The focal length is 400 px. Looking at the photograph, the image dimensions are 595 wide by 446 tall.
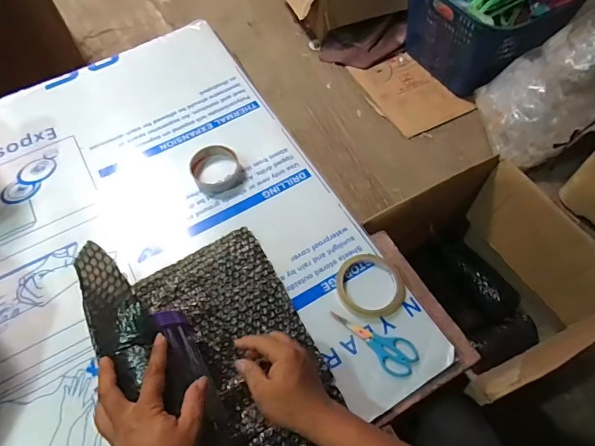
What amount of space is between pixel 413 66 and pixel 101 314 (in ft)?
4.320

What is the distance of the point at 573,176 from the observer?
1.090 m

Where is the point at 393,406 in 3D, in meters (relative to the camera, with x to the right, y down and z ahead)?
(0.119, 0.228, 0.497)

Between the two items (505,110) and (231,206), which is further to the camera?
(505,110)

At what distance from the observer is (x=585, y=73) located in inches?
37.92

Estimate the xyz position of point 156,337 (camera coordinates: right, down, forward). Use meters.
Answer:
(-0.153, 0.125, 0.441)

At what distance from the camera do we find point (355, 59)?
1.451 meters

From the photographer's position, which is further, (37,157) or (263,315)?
(37,157)

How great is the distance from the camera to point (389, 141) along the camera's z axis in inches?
50.99

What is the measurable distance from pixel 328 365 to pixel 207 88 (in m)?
0.541

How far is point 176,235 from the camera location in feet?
2.072

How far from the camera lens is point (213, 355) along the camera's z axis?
527mm

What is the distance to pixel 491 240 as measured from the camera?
84.1 centimetres

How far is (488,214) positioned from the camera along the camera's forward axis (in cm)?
89.7

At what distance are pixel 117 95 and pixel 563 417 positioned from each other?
1.188 meters

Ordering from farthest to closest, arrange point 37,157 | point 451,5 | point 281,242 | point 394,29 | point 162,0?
point 162,0 > point 394,29 > point 451,5 > point 37,157 > point 281,242

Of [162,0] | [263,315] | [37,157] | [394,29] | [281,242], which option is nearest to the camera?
[263,315]

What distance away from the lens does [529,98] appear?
1.075m

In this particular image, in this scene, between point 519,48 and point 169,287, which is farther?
point 519,48

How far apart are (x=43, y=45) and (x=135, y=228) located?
1000 millimetres

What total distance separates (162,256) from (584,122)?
3.654 feet

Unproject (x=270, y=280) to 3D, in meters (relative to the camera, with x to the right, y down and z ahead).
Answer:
(-0.040, 0.083, 0.582)

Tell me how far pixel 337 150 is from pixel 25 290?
3.060ft
